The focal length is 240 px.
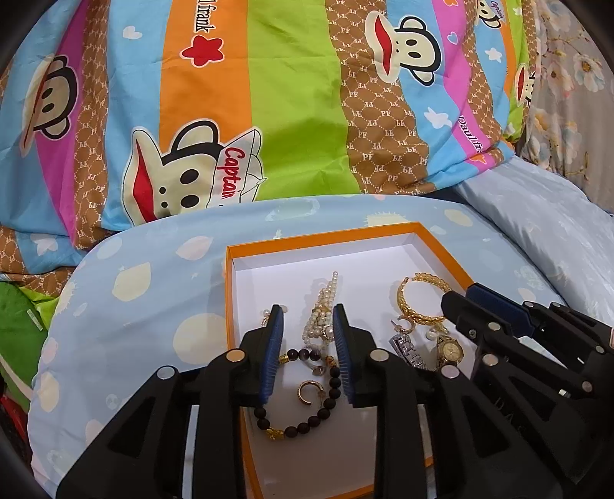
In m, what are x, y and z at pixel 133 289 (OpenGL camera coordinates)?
(-0.175, -0.041, -0.189)

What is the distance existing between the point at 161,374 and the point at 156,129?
307 mm

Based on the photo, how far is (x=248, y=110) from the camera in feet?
0.931

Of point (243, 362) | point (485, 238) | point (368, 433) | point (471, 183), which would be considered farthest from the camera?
point (471, 183)

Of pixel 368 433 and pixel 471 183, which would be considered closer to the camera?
pixel 368 433

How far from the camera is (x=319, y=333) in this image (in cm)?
16.7

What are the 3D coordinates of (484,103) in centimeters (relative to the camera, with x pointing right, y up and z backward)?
(47.7, 39.0, -40.4)

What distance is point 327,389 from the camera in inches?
5.45

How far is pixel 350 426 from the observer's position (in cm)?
11.9

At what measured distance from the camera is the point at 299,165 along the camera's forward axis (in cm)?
32.9

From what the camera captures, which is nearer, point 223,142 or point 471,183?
point 223,142

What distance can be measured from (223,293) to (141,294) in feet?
0.286

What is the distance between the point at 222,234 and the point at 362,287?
163 mm

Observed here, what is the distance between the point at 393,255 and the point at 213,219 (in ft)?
0.709

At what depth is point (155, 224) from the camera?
0.885 ft

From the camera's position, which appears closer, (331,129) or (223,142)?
(223,142)

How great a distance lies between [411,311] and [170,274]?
22.8cm

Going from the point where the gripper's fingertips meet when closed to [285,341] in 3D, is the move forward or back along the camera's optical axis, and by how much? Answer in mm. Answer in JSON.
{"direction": "forward", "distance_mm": 37}

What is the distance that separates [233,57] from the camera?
0.849ft

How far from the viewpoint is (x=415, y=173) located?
347 millimetres

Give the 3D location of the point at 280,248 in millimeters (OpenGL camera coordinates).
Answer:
(-25, 0, -219)

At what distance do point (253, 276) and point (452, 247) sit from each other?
0.783 ft

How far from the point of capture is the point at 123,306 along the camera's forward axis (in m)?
0.173

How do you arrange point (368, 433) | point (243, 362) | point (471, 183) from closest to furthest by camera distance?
point (243, 362)
point (368, 433)
point (471, 183)

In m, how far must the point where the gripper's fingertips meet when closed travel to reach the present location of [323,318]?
0.047

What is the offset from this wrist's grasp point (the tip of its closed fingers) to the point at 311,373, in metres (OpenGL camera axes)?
(0.003, -0.052, -0.017)

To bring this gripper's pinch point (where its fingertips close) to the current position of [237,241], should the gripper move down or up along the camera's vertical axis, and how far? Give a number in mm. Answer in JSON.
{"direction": "up", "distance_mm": 43}
